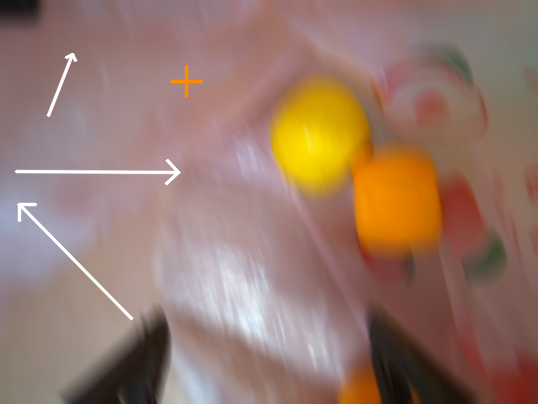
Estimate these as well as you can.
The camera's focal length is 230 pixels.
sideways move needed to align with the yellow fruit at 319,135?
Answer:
3.7 cm to the right
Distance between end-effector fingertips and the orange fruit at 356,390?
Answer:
10.6 cm
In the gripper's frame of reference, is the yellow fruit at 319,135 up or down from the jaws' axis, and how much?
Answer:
5.2 cm up
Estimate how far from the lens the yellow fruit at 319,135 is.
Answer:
15.7 cm
